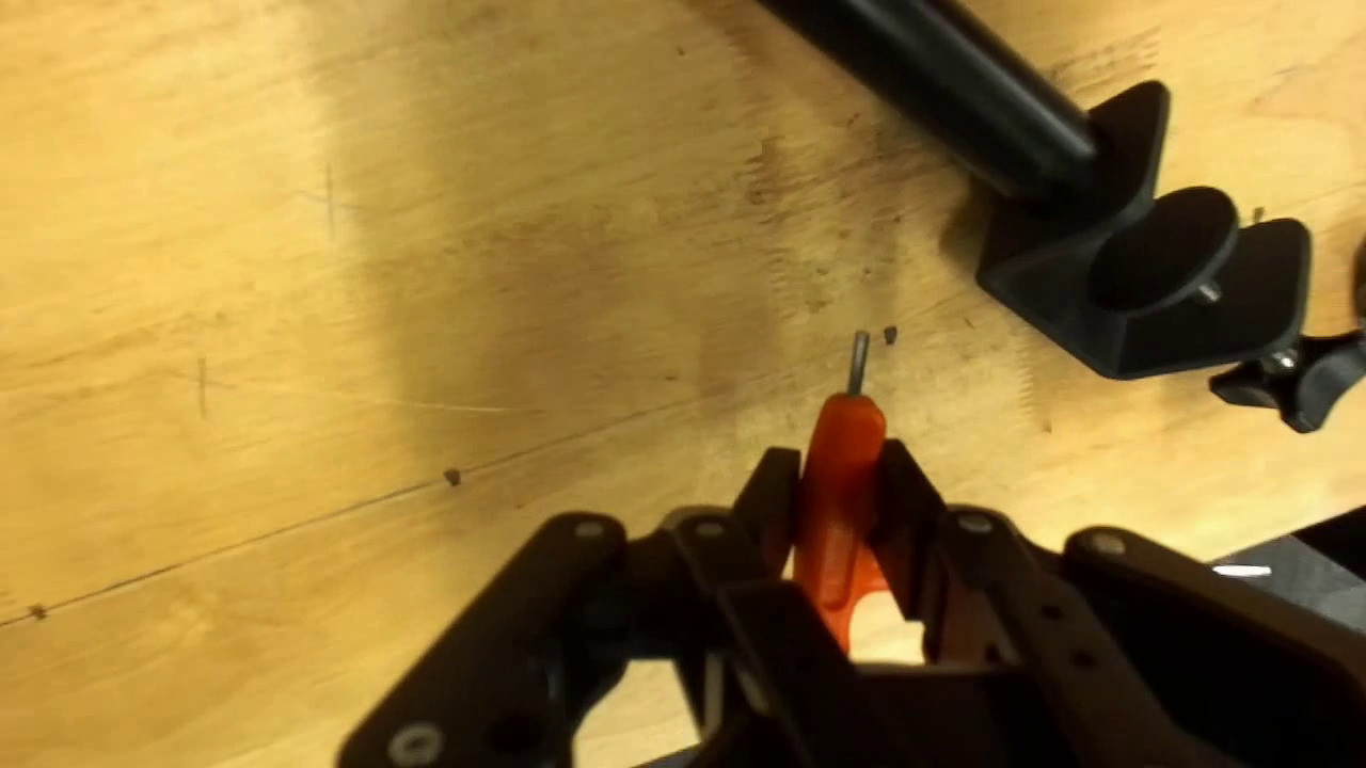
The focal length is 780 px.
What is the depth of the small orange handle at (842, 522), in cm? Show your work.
True size ≈ 1.5 cm
Opposite edges: (796, 523), (873, 522)
Apparent size = √((873 − 796)² + (523 − 522)²) = 77 px
Distance from the camera = focal length × true size ÷ apparent size = 780 × 1.5 ÷ 77 = 15.2 cm
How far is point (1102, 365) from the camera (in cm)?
24.8
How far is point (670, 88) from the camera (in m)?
0.221
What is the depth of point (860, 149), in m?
0.238
